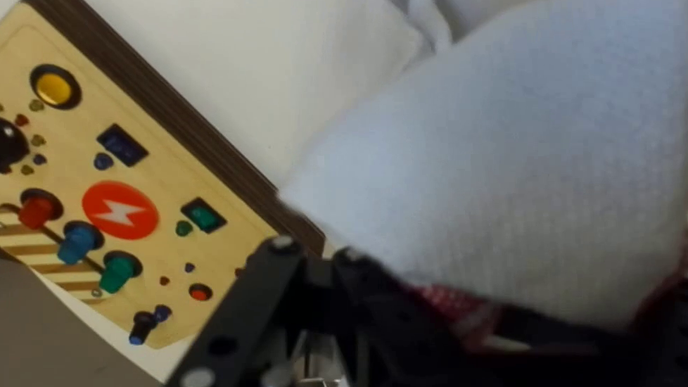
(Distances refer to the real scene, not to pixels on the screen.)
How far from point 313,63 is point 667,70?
0.165m

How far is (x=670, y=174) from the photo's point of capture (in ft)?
0.352

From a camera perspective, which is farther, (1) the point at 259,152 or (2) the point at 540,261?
(1) the point at 259,152

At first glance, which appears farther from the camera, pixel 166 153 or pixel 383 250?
pixel 166 153

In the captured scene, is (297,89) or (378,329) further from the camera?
(297,89)

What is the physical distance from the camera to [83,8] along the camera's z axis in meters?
0.235

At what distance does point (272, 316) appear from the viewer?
4.35 inches

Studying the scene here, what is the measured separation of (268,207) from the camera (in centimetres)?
28.6

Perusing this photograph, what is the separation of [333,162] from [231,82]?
0.140 metres

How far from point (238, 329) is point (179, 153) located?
0.550 ft

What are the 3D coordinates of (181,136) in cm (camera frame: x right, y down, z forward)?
(-8.0, -2.8, 25.6)

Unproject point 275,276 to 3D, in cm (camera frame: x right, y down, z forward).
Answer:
(-1.6, 2.0, 12.4)

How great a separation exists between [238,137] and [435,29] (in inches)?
4.72

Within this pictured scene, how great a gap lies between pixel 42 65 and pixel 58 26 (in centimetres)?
2.1

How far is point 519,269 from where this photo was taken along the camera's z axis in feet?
0.382

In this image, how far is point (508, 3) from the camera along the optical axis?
215mm

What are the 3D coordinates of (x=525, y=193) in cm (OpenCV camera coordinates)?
(4.0, 0.0, 11.3)

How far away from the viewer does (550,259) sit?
0.115 m

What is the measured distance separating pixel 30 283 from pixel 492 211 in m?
1.592

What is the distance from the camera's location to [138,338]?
33.9 centimetres

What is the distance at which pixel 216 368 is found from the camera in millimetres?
95
